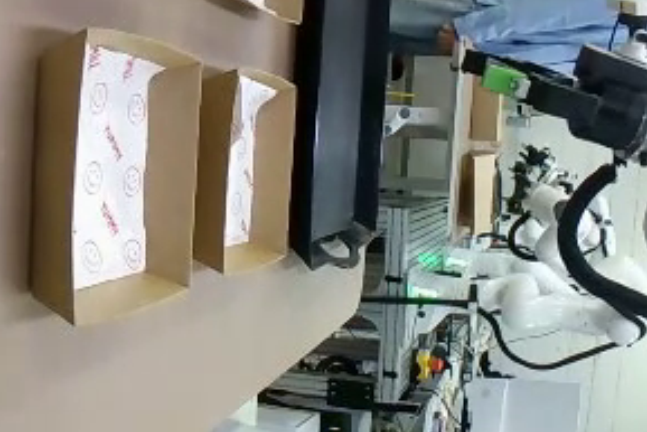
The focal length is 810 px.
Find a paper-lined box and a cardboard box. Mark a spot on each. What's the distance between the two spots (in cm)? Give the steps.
Paper-lined box: at (117, 104), depth: about 43.9 cm
Cardboard box: at (171, 119), depth: about 48.1 cm
Gap across the image: about 2.1 cm
Depth gap = 48.1 - 43.9 = 4.2 cm
Straight-line distance = sqrt(gap across the image^2 + depth gap^2) = sqrt(2.1^2 + 4.2^2) = 4.7 cm
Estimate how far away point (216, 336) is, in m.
0.61
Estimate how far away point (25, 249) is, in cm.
37.0
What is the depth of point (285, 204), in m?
0.71
